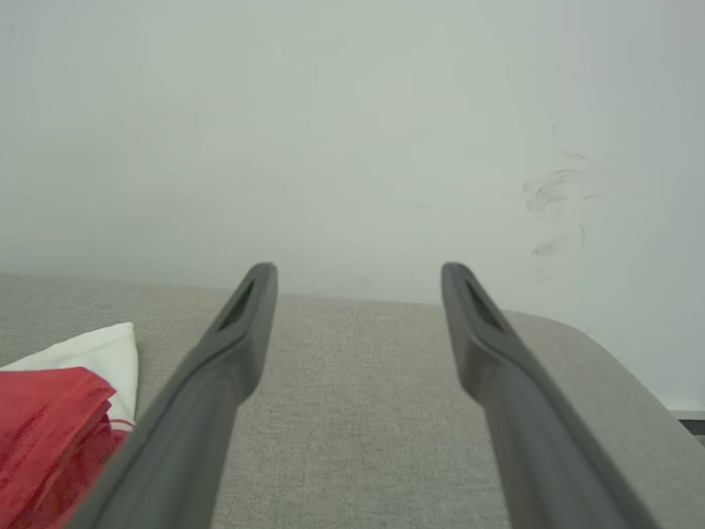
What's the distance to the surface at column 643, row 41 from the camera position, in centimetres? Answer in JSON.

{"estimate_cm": 52}

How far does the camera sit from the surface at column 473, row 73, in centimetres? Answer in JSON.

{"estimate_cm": 53}

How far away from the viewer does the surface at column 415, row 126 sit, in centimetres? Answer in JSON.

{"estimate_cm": 56}

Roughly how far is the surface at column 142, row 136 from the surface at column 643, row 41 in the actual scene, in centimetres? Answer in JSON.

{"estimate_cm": 68}

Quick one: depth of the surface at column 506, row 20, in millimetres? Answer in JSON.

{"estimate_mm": 506}

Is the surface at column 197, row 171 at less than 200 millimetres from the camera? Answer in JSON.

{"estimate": false}

